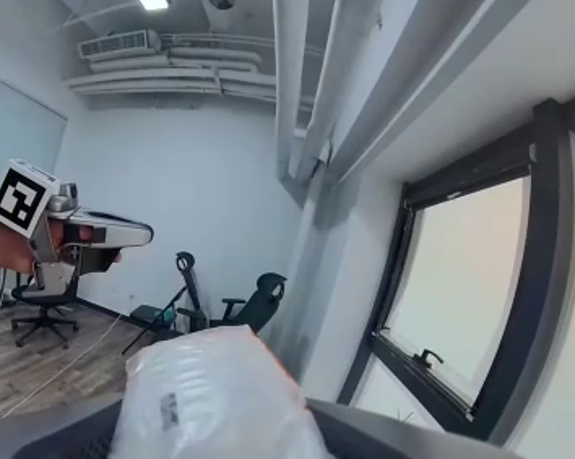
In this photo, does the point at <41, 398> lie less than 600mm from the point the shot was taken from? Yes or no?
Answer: No
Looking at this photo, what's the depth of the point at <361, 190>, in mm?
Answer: It's roughly 1457mm from the lens.
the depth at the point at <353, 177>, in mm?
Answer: The camera is 1719mm from the point at <353, 177>.
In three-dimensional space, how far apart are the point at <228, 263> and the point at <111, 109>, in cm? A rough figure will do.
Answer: They're about 250cm apart.
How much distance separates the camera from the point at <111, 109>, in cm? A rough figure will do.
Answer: Roughly 255cm from the viewpoint.
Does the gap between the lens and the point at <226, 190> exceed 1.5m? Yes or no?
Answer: Yes
